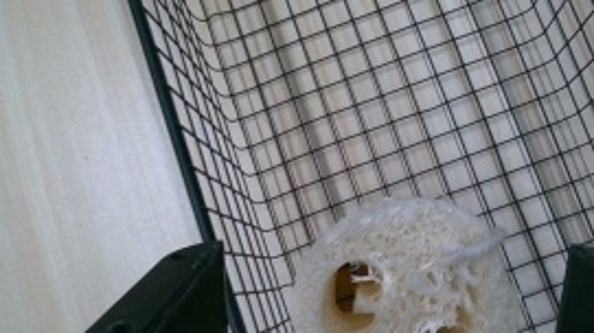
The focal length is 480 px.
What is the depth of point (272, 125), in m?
0.22
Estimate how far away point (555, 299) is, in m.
0.20
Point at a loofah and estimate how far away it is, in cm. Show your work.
Location: (406, 305)
Edges: (296, 330), (512, 285)
Size in the image = √((512 − 296)² + (330 − 285)²) = 221 px
Physical size ≈ 5.9 cm
Depth = focal length × physical size / size in the image = 480 × 5.9 / 221 = 12.8 cm
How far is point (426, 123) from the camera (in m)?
0.21
